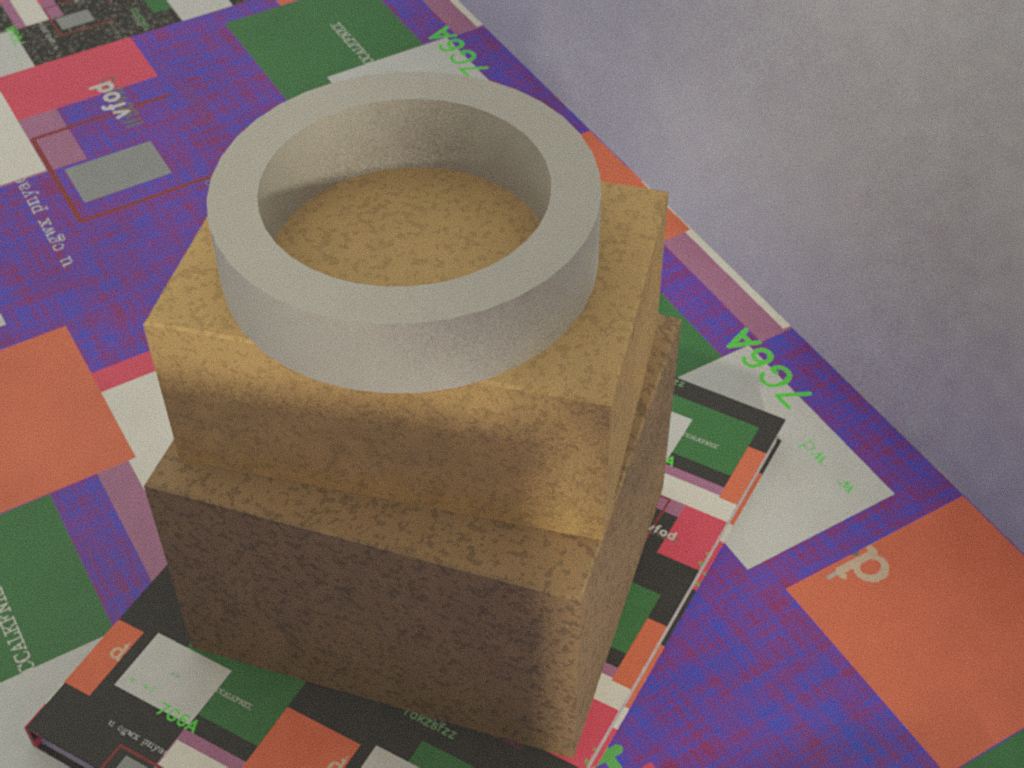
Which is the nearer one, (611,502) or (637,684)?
(611,502)

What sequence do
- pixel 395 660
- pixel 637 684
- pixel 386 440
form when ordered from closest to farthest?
pixel 386 440 → pixel 395 660 → pixel 637 684

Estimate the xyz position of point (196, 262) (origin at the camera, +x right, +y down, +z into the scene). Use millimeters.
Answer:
(-85, -33, 395)

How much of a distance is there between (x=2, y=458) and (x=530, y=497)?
0.251 metres

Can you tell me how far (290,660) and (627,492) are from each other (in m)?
0.122

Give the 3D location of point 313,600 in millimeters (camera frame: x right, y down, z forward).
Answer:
(-58, 64, 431)

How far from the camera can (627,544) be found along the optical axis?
18.01 inches

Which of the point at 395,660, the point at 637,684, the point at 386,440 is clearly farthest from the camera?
the point at 637,684

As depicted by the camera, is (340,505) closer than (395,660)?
Yes

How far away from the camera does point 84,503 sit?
0.535 m

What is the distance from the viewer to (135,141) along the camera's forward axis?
2.236 ft

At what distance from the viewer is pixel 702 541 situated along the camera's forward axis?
50.5cm

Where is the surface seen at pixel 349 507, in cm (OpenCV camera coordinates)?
(-4.5, 3.4, 40.9)

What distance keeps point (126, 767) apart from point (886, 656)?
0.812 ft

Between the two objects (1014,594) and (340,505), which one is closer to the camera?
(340,505)

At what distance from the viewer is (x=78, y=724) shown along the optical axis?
458 millimetres

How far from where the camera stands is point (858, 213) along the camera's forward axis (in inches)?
20.69

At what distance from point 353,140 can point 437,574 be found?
123mm

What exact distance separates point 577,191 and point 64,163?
0.372 metres

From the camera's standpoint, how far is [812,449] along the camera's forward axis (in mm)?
550

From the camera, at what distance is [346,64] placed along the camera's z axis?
28.44 inches

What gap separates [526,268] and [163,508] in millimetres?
137

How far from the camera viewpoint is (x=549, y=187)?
1.265 feet
